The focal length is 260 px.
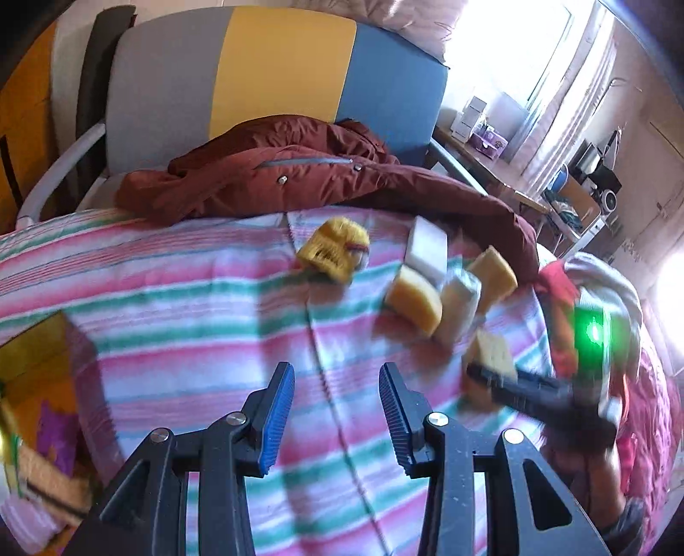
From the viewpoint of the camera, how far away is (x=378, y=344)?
0.245 meters

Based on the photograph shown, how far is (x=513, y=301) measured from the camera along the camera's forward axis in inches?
14.64

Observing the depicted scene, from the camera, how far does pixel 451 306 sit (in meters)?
0.246

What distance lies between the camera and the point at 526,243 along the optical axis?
346 millimetres

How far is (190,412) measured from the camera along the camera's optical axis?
16.5 centimetres

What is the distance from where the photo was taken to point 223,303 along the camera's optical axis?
22.7 centimetres

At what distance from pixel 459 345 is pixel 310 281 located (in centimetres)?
18.6

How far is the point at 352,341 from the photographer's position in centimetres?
23.9

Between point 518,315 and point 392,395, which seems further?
point 518,315

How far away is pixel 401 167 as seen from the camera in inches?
13.83

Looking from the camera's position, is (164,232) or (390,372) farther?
(164,232)

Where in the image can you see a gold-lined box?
[39, 364]

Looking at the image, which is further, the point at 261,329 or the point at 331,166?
the point at 331,166

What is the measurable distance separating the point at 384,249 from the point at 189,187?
0.799ft

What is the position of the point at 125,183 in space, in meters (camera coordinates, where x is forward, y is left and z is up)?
(0.231, 0.269, 0.147)

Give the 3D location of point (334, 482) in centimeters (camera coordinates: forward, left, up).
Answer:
(16.4, 0.1, -13.9)

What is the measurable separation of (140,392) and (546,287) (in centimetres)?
59.9

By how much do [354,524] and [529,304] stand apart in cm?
44.0
